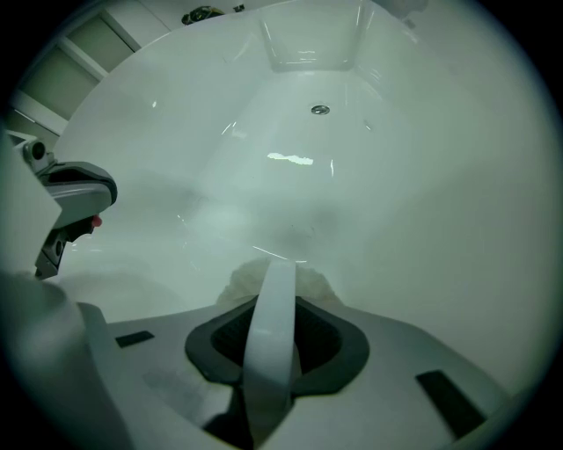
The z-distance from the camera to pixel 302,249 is 0.281 m.
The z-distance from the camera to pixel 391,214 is 0.249 m.
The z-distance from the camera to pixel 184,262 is 0.320 m.
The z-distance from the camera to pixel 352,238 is 0.258 m.
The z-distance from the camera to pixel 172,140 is 0.307 m.
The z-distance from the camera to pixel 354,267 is 0.246 m.
